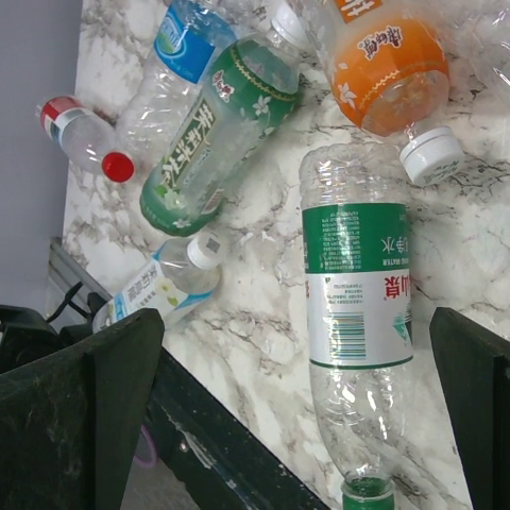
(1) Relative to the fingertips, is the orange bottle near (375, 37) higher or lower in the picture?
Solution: higher
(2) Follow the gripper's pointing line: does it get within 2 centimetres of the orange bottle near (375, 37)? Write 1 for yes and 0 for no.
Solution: 0
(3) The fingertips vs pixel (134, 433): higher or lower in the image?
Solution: higher
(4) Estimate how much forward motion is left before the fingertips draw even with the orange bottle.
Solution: about 15 centimetres
